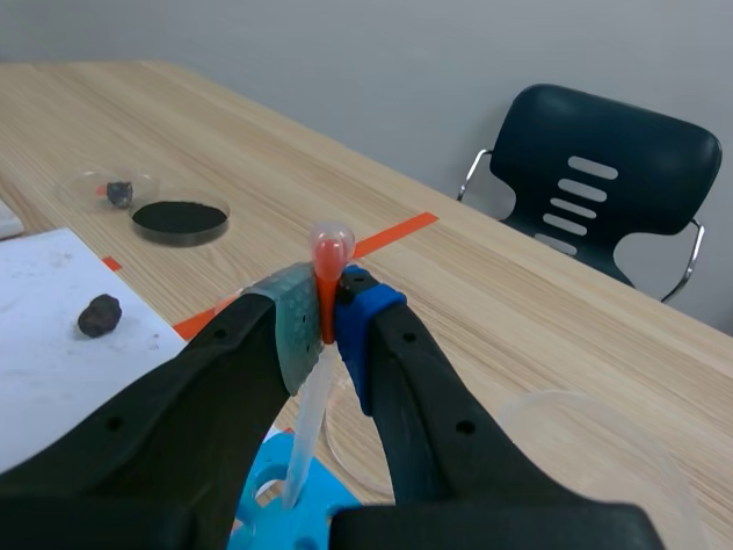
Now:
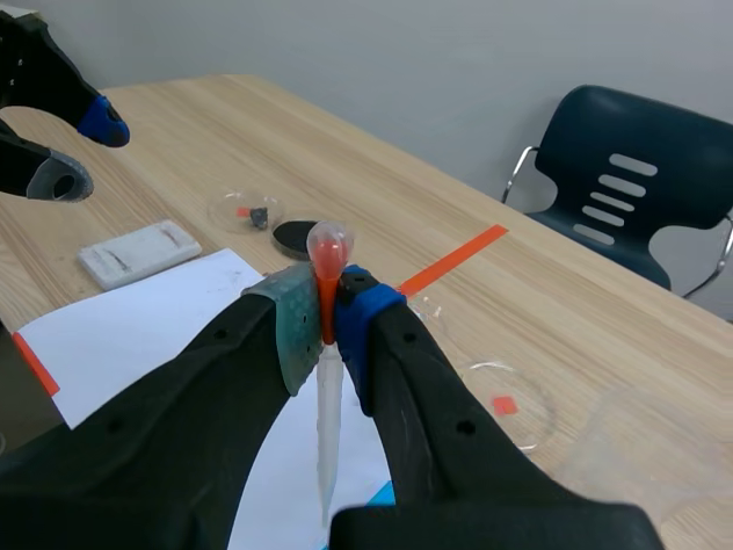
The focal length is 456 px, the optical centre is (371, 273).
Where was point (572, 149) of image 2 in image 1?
[528, 151]
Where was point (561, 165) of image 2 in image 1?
[518, 169]
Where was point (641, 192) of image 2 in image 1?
[602, 196]
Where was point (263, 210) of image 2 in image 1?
[124, 185]
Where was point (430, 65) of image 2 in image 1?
[377, 64]
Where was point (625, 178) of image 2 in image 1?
[585, 182]
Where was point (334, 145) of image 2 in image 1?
[247, 129]
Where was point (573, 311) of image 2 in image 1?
[511, 307]
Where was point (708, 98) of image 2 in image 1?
[665, 96]
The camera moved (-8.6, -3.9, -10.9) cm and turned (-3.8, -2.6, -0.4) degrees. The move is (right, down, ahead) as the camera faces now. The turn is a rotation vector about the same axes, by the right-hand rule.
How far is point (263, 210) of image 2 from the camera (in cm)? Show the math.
In image 1: (124, 185)
Lens distortion: small
Without the rotation = (124, 185) rotated by (3.8, 2.6, 0.4) degrees = (147, 154)
Shift in x = 147 - 263 = -116 px
Pixels from centre = 147 - 371 = -224 px
Depth = (focal length * move right - pixels from centre * move ahead) / shift = (456 * (-8.6) - (-224) * (-10.9)) / (-116) = (-3921.6 - 2441.6) / (-116) = -6363.2 / (-116) = 54.9 cm
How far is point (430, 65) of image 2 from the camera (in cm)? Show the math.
In image 1: (377, 64)
Lens distortion: small
Without the rotation = (377, 64) rotated by (3.8, 2.6, 0.4) degrees = (400, 26)
Shift in y = 26 - 65 = -39 px
Pixels from centre = 26 - 273 = -247 px
Depth = (focal length * move down - pixels from centre * move ahead) / shift = (456 * (-3.9) - (-247) * (-10.9)) / (-39) = (-1778.4 - 2692.3) / (-39) = -4470.7 / (-39) = 114.6 cm
